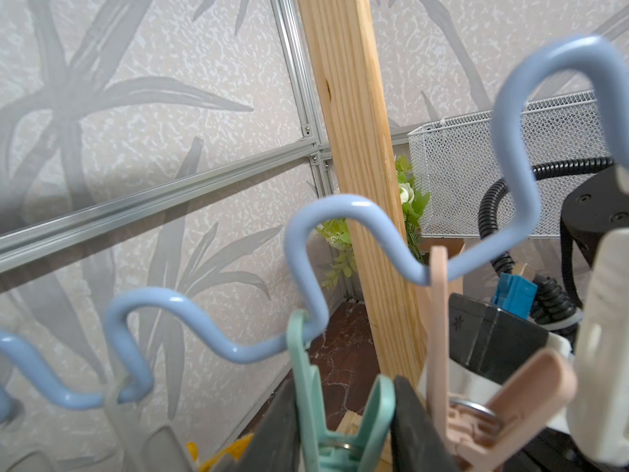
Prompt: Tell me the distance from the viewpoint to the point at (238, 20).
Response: The camera is 54.3 cm from the point at (238, 20).

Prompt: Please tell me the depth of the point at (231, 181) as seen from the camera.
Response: The depth is 49.9 cm.

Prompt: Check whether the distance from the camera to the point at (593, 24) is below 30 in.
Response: yes

